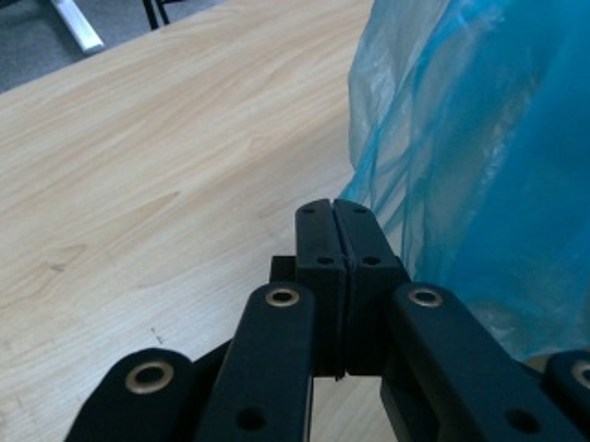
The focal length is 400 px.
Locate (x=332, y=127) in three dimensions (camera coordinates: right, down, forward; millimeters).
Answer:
(31, -75, 324)

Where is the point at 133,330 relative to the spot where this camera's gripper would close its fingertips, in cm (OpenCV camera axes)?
(-10.6, 5.9, 12.7)

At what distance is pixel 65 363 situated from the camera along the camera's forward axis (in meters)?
0.231

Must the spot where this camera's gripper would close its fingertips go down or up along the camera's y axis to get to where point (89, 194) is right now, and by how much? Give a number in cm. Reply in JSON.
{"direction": "up", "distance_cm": 2.7}

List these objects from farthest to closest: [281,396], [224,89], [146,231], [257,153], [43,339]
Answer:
[224,89]
[257,153]
[146,231]
[43,339]
[281,396]

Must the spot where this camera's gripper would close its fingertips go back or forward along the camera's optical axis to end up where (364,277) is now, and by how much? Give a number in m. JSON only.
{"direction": "back", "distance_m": 0.033}

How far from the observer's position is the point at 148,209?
0.286 m

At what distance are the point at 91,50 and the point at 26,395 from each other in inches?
56.35

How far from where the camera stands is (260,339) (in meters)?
0.063

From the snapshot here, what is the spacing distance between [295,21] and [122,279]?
0.998 feet

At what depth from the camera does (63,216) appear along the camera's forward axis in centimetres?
28.4

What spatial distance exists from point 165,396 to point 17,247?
278mm

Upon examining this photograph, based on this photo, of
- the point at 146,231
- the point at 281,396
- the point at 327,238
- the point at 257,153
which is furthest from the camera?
the point at 257,153

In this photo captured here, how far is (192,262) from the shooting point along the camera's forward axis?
0.263m

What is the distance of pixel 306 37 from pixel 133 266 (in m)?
0.272

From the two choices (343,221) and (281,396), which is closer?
(281,396)

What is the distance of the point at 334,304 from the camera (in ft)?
0.269

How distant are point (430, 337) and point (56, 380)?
0.781ft

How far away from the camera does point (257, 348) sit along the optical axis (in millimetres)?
62

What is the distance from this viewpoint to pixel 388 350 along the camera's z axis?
8.1cm

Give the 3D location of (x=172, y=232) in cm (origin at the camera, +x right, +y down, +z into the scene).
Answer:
(-8.4, 0.8, 27.5)

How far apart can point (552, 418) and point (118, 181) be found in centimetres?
30.5

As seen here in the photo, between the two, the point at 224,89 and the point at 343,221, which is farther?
the point at 224,89

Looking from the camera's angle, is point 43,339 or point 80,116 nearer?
point 43,339

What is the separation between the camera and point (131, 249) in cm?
26.9

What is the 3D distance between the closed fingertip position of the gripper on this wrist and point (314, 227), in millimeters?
14

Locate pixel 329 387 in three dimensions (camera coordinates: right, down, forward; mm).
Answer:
(19, 92, 220)
